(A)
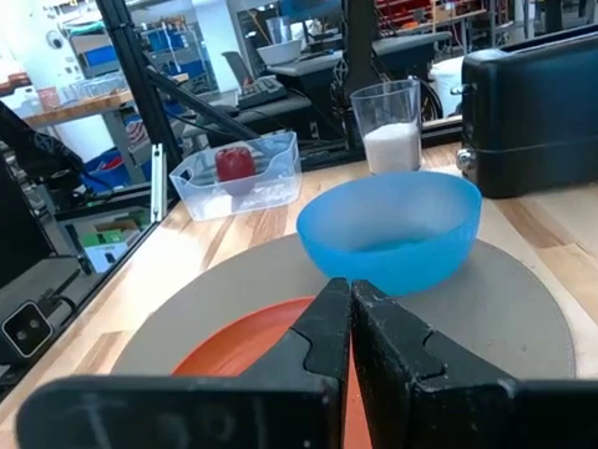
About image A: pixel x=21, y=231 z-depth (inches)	124.8
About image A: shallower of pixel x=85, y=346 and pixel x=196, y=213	pixel x=85, y=346
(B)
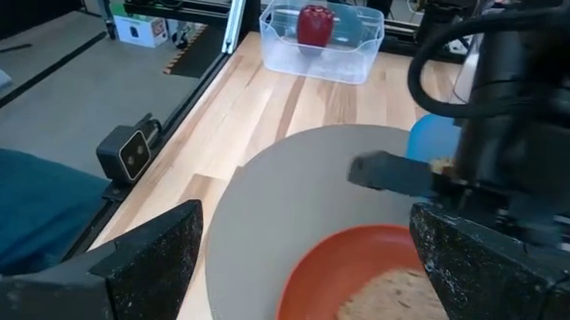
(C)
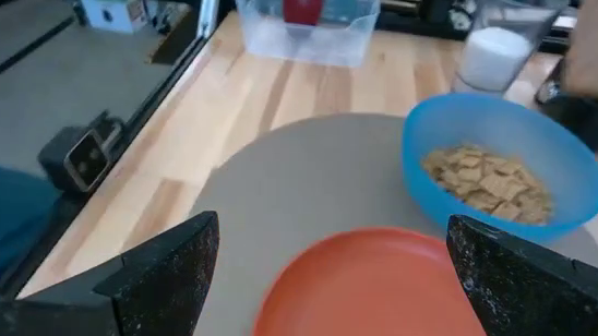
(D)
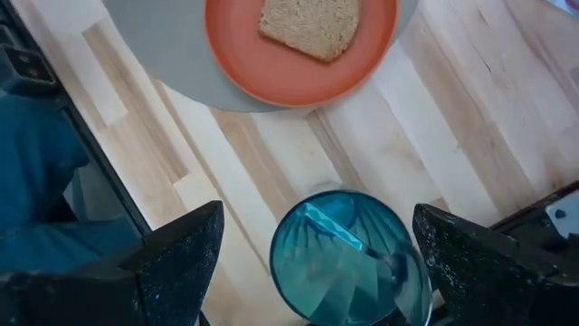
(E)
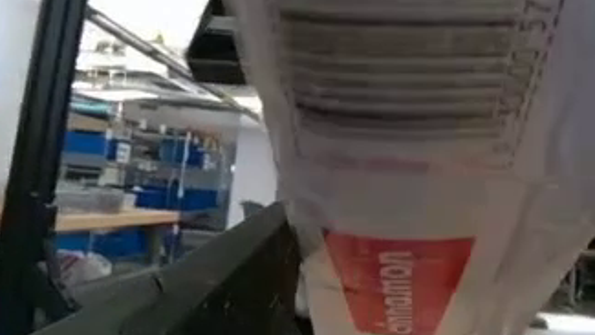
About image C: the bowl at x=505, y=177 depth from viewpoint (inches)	13.1
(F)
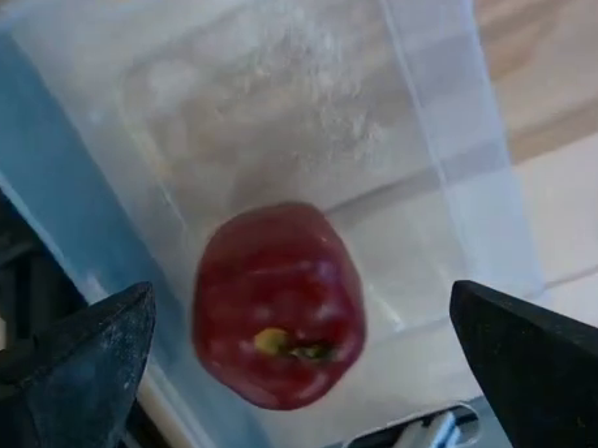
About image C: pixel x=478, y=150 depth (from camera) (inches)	14.7
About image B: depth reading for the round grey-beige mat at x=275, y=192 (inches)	14.2
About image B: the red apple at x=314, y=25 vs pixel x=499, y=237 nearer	pixel x=499, y=237
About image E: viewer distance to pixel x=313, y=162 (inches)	3.4
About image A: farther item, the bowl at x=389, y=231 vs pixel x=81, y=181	pixel x=81, y=181
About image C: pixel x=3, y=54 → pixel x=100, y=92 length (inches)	31.6
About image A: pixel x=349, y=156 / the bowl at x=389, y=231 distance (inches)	12.8
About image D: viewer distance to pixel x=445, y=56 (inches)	12.3
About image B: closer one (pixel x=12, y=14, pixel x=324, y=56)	pixel x=324, y=56
